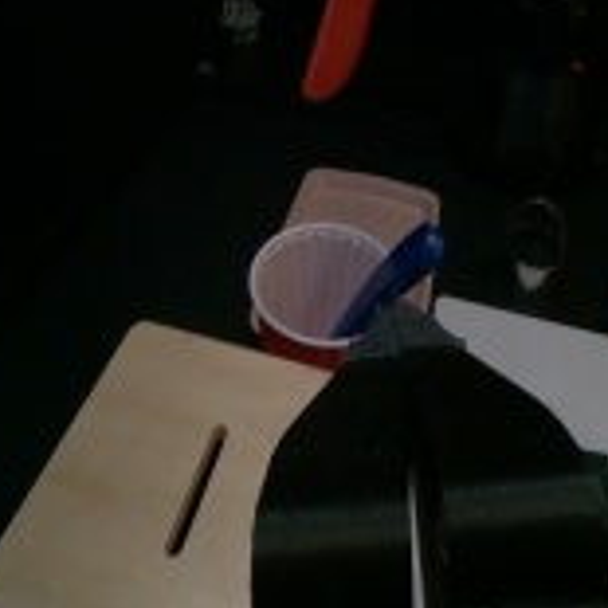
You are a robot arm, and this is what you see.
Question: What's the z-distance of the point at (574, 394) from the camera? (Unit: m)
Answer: about 0.482 m

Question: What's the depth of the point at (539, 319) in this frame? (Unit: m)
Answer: about 0.538 m

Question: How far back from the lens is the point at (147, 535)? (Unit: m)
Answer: about 0.284 m

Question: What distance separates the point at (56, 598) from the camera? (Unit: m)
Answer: about 0.269 m

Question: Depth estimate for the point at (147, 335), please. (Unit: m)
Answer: about 0.358 m

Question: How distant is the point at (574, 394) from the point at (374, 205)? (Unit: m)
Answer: about 0.254 m

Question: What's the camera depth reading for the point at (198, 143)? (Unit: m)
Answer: about 0.720 m

